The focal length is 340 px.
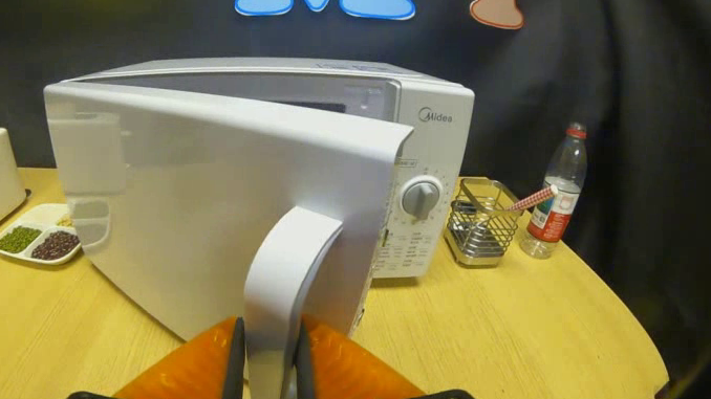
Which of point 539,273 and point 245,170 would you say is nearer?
point 245,170

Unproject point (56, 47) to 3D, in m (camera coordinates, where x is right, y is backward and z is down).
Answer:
(-0.602, -0.444, -0.374)

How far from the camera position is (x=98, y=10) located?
0.44 m

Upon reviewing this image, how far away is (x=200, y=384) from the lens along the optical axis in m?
0.08

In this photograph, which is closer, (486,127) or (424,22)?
(424,22)

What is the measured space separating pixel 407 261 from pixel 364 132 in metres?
0.28

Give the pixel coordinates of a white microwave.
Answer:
[416,130]

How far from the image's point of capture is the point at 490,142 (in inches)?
27.20

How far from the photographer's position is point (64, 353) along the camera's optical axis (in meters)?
0.20

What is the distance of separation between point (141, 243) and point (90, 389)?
16.5 centimetres

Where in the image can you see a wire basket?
(480, 222)

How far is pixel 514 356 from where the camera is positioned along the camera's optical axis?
0.29 meters

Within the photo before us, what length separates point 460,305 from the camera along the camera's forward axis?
0.36m

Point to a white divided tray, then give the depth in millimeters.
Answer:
[35, 235], 325 millimeters

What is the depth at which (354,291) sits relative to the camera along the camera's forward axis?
0.13 metres

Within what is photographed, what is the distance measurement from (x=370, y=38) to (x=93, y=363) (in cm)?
69.5

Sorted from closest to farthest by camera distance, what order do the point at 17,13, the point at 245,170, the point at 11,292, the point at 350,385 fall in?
the point at 350,385 → the point at 245,170 → the point at 11,292 → the point at 17,13

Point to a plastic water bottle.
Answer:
(556,193)

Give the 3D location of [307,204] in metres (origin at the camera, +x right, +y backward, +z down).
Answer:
(-0.016, -0.119, 0.002)

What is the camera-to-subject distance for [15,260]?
275 mm

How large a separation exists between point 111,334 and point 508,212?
457 mm
